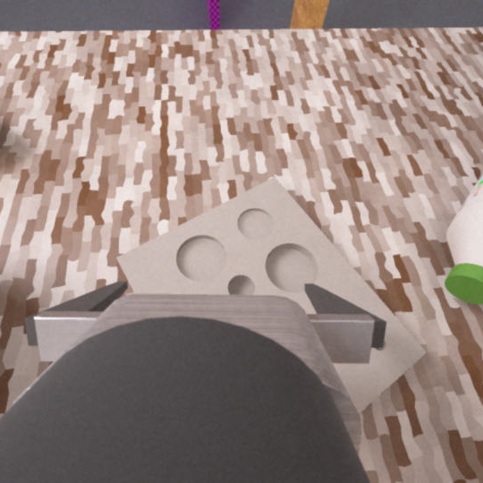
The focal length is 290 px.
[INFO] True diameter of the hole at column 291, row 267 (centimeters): 4.3
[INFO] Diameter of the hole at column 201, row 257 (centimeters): 4.0
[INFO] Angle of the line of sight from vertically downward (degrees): 27
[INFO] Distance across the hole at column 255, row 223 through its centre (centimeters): 3.2
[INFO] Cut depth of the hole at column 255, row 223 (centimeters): 0.4
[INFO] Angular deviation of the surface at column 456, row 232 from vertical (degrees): 1
